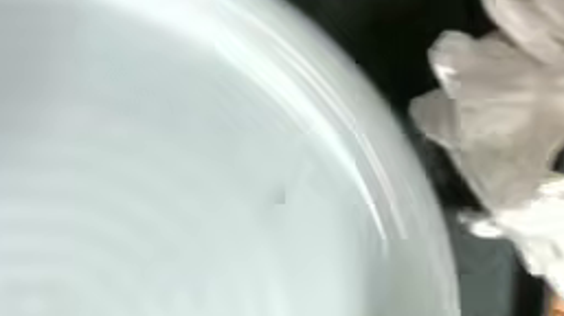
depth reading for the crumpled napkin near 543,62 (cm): 14.7
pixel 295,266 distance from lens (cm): 16.1
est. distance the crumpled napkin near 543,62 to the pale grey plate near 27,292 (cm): 12.2
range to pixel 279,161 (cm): 15.6
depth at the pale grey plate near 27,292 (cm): 16.2
